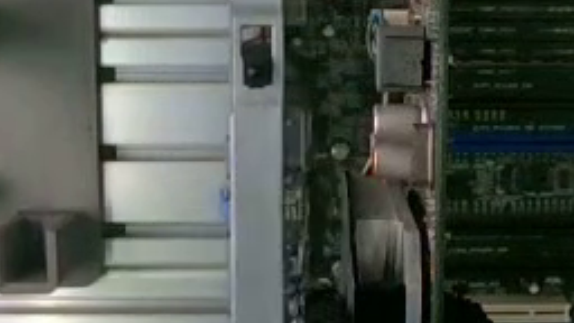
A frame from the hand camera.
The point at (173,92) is 0.0 cm above the table.
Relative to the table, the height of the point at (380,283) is 30.6 cm.
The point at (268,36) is 16.7 cm above the table.
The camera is 44.5 cm above the table.
